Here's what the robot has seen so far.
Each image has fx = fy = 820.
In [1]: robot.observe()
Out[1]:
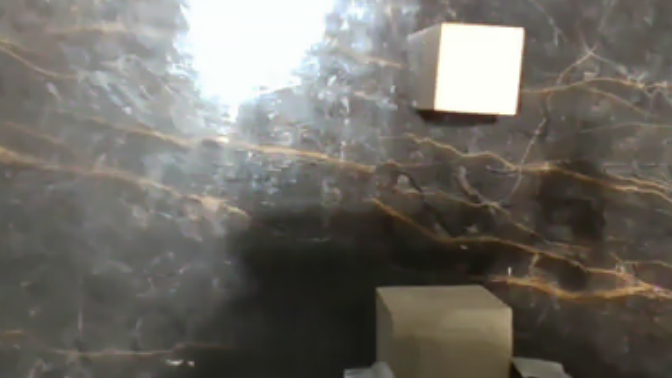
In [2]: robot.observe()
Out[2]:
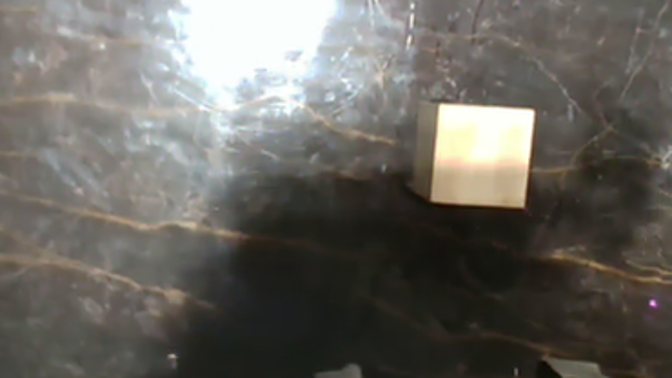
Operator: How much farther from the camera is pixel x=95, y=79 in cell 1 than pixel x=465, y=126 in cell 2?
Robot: 0.058 metres
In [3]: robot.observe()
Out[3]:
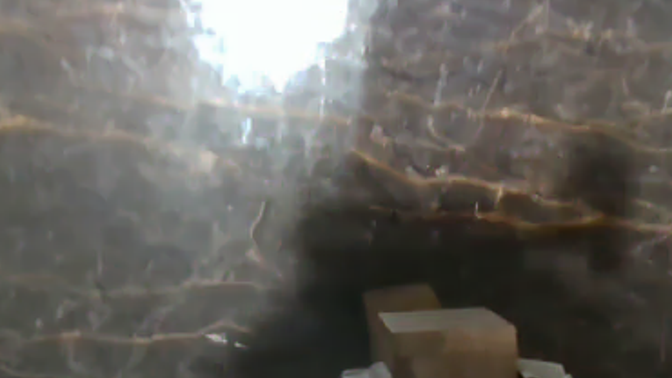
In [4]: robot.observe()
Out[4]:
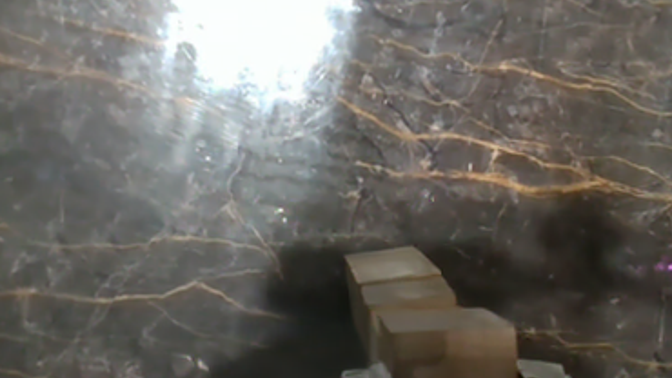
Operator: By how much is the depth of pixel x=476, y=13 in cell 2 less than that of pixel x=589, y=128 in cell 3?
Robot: 0.088 metres
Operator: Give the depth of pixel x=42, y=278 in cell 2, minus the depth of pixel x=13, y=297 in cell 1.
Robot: -0.041 metres
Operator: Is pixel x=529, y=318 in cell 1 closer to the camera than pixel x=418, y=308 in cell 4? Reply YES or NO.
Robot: NO
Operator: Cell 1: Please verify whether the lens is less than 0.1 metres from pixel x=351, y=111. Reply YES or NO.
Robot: NO
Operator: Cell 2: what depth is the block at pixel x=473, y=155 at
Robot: ~0.249 metres
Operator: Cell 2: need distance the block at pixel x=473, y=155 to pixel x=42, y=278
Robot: ~0.146 metres
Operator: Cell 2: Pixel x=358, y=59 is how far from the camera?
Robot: ~0.272 metres
